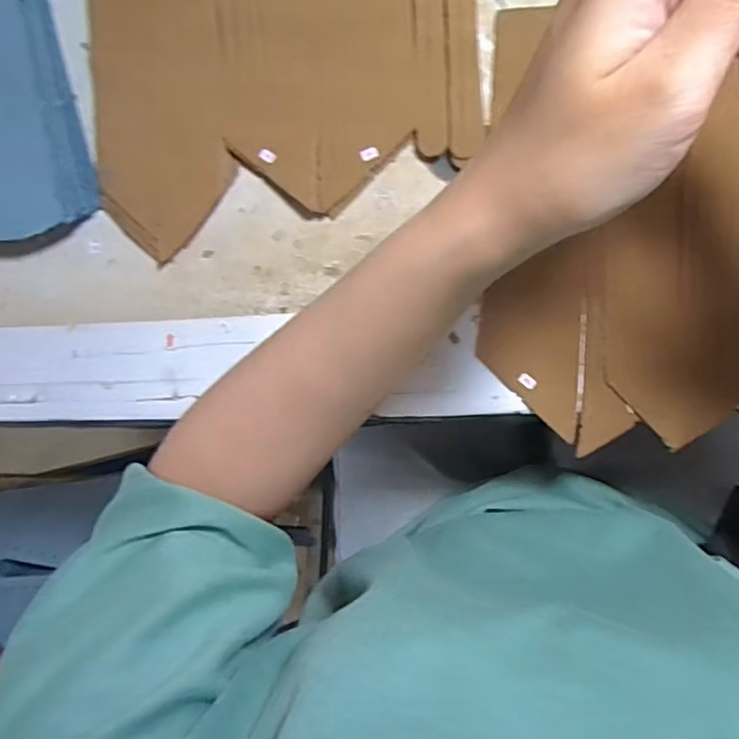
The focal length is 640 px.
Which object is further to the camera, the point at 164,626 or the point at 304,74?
the point at 304,74

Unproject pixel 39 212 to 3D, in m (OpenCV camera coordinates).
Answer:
(-0.180, -0.087, 0.386)

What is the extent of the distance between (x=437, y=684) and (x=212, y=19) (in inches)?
14.51

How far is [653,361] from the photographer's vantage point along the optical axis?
31.5cm

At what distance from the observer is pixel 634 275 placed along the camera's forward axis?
0.319 meters

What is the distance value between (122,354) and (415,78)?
0.230 m

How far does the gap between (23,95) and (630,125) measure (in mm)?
361

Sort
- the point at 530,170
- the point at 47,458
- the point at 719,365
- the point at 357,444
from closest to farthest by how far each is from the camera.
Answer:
the point at 530,170 < the point at 719,365 < the point at 357,444 < the point at 47,458

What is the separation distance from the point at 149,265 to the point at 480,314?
0.643 feet

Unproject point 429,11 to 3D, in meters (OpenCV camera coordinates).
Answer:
(0.036, -0.199, 0.355)

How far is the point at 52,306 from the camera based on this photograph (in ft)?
1.354

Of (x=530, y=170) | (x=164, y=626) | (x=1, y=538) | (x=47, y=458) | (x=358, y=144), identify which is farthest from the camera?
(x=47, y=458)

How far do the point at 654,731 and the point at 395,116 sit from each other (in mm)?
313

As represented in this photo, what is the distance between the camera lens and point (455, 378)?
13.45 inches

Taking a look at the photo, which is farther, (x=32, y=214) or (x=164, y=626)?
(x=32, y=214)

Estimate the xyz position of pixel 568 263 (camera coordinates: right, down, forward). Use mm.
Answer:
(108, -56, 329)

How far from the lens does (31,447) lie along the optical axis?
139.1 cm

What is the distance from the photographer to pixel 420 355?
0.343 meters

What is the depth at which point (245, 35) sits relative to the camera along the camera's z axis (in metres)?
0.380

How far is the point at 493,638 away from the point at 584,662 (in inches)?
1.23

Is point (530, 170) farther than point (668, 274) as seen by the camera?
No

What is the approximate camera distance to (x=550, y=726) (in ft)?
0.611

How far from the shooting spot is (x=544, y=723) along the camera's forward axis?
0.187m
